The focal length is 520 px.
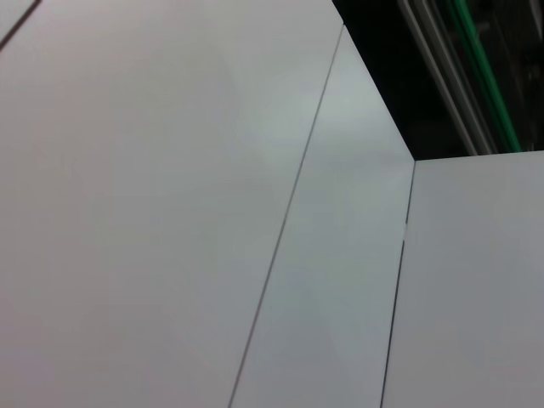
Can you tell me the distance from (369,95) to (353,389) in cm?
49.2

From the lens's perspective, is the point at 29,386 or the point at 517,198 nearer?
the point at 29,386

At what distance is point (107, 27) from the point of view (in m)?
0.473

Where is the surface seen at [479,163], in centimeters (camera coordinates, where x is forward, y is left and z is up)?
(102.8, -42.0, 8.4)

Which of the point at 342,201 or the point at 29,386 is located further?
the point at 342,201

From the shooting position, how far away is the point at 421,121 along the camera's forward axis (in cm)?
216.7

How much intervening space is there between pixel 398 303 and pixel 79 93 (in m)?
0.661

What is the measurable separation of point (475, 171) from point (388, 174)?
7.69 inches

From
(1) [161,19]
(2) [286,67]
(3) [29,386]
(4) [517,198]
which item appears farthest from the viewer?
(4) [517,198]

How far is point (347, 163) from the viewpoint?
0.818 meters

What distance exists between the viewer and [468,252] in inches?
36.17

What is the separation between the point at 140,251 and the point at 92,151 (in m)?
0.098

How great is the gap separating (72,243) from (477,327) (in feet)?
2.181

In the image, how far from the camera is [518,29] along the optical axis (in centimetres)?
202.9

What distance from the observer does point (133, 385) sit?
0.455 metres

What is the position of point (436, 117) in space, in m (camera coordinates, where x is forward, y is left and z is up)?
(2.099, -0.685, 0.357)

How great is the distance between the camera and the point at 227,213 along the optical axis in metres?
0.568

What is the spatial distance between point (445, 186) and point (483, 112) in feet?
3.889

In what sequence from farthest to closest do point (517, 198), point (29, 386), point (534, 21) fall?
point (534, 21) > point (517, 198) > point (29, 386)

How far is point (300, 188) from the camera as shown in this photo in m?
0.694

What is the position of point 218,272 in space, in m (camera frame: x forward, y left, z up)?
(0.546, 0.050, -0.070)

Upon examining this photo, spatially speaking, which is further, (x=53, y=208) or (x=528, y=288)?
(x=528, y=288)

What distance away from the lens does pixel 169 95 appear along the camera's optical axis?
521 mm
